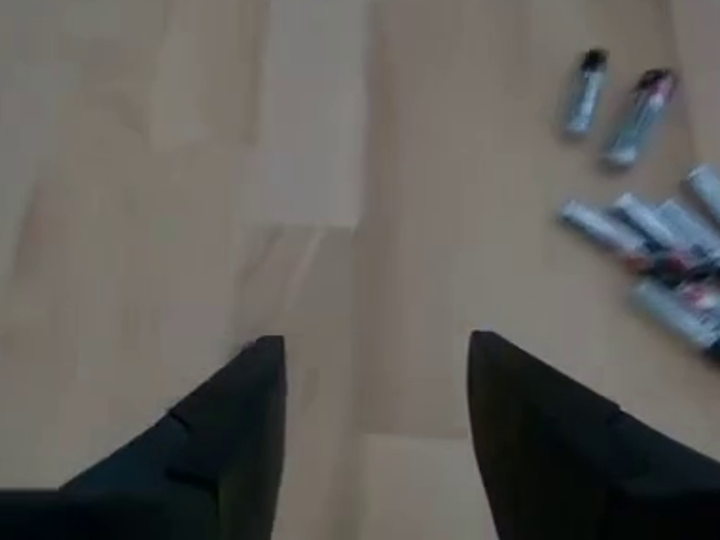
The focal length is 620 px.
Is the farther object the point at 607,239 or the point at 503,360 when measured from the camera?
the point at 607,239

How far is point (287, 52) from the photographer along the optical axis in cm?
27.4

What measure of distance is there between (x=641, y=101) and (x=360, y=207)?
12.3cm

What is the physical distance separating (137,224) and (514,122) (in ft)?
0.535

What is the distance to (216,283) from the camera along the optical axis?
9.29 inches

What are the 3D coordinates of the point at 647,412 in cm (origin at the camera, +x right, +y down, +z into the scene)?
(10.0, 5.0, 22.8)

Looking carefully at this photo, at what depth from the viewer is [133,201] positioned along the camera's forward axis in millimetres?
246

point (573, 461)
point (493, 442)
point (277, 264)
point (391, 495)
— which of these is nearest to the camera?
point (573, 461)

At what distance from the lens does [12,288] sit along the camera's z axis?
231 millimetres

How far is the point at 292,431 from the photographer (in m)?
0.219

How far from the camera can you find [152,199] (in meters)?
0.247

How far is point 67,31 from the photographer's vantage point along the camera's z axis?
0.898ft

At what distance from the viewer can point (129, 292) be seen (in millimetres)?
233

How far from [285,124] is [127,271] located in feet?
0.297

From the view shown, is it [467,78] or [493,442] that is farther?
[467,78]

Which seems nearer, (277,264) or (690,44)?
(277,264)

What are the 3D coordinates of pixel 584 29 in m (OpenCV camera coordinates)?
(0.100, -0.109, 0.284)

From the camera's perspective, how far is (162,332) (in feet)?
0.750

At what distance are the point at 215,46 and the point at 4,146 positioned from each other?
10.3 centimetres

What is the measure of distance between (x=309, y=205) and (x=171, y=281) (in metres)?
0.063

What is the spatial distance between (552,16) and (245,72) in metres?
0.142

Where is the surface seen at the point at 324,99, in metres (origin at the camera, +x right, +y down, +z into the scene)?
(-0.016, -0.074, 0.266)

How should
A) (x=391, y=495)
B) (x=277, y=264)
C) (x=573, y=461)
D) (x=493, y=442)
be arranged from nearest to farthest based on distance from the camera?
(x=573, y=461)
(x=493, y=442)
(x=391, y=495)
(x=277, y=264)
